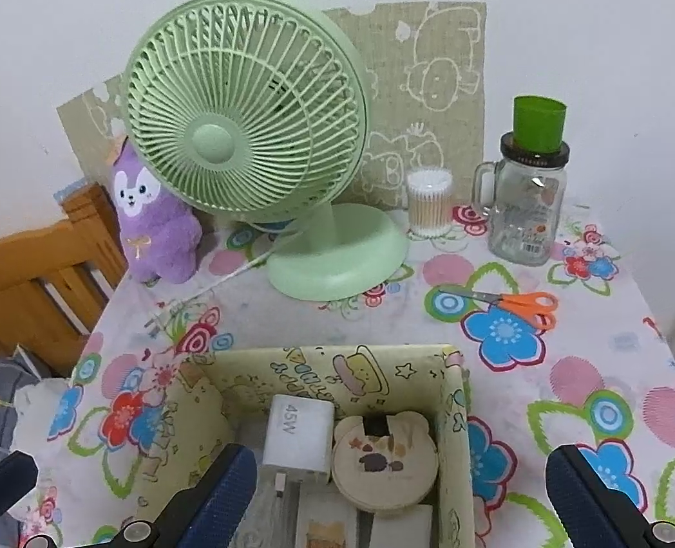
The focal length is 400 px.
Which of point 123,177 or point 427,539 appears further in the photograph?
point 123,177

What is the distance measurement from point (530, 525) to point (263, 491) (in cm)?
20.0

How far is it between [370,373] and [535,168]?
0.834 ft

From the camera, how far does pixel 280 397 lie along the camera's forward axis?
0.273 m

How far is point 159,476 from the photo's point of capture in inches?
8.39

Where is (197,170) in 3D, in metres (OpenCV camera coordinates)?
(-0.115, -0.087, 0.304)

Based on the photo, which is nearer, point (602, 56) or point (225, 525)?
point (225, 525)

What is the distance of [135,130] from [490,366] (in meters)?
0.386

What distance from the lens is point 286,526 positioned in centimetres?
23.6

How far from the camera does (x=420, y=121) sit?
47.4 centimetres

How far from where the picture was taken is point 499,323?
0.363 meters

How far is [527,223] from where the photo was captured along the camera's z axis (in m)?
0.377

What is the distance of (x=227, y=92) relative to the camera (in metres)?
0.248

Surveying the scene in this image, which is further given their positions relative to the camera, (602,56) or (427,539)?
(602,56)

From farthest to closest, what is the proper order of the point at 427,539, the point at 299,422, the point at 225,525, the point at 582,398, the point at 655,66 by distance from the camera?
1. the point at 655,66
2. the point at 582,398
3. the point at 299,422
4. the point at 427,539
5. the point at 225,525

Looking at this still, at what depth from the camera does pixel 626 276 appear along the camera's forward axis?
0.378 metres

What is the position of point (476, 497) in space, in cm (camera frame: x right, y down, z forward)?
(9.9, 16.2, 24.3)

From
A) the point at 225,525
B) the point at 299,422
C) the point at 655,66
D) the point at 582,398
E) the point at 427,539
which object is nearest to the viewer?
the point at 225,525

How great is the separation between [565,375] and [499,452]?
0.100 meters

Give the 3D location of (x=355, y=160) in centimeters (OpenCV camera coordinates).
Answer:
(1.2, -9.0, 30.4)

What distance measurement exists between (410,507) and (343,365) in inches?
4.15

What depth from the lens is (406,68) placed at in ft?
1.412

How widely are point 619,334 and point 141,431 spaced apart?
1.640ft
